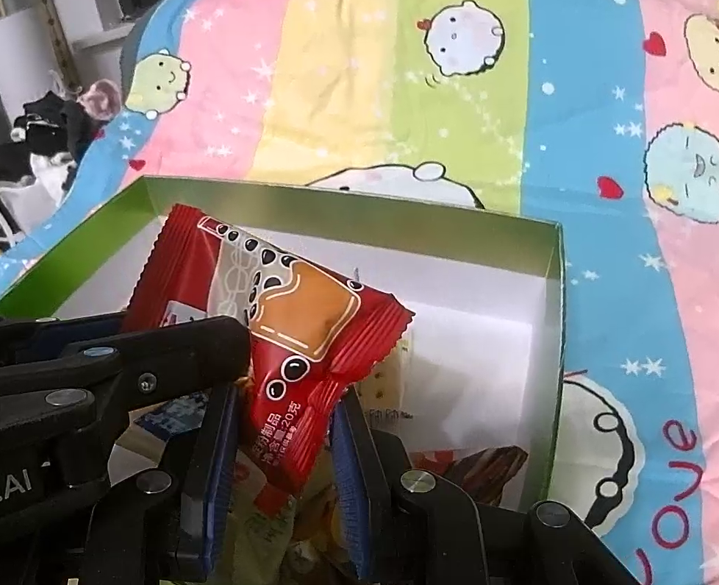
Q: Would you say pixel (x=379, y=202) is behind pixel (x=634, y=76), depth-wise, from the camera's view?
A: no
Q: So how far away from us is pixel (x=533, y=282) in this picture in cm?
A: 23.6 cm
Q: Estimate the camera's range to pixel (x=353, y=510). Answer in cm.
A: 7.9 cm
